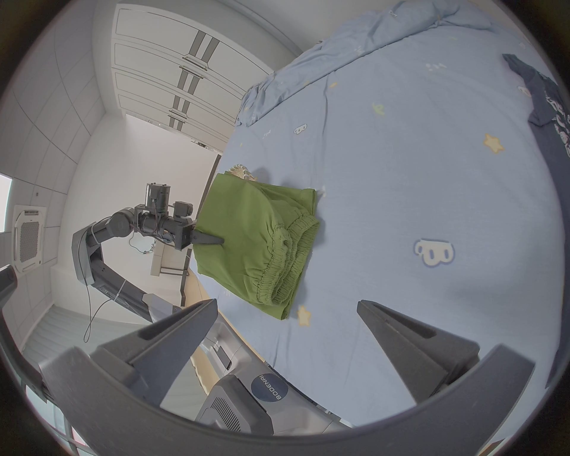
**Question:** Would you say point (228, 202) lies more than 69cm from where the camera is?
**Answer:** no

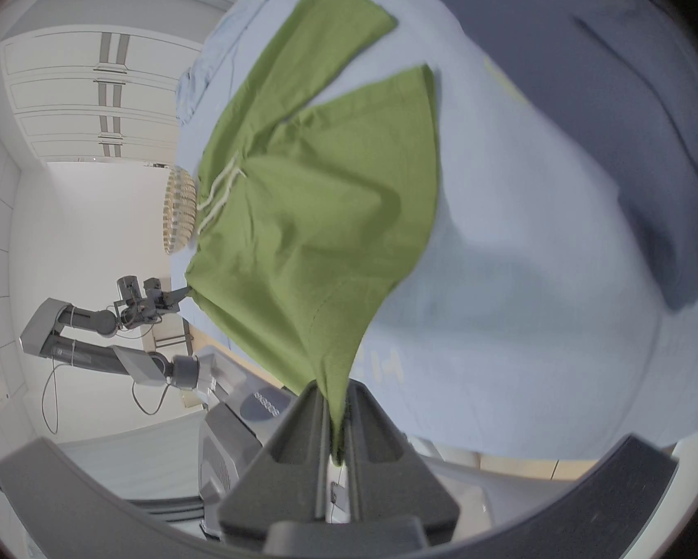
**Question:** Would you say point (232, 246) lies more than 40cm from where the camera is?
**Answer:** no

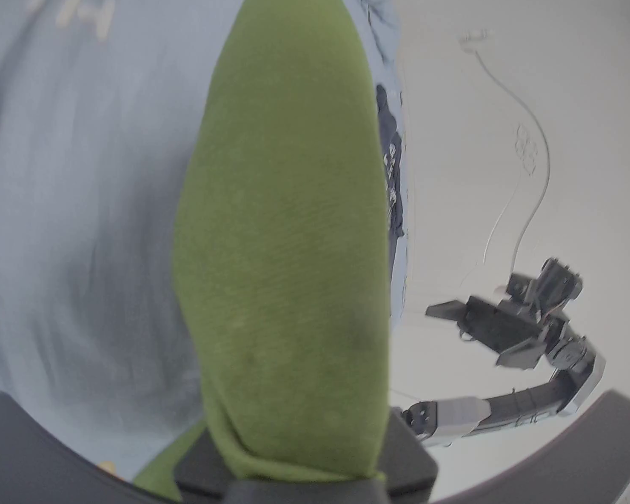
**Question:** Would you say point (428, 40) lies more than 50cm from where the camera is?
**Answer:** yes

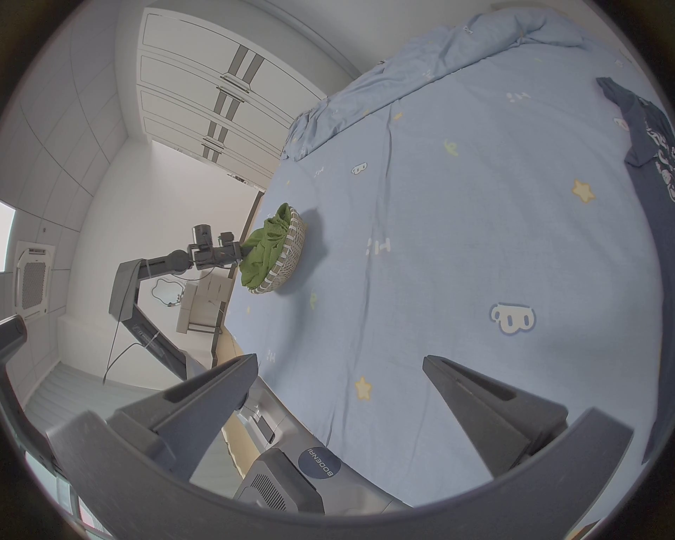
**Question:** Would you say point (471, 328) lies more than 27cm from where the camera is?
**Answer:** no

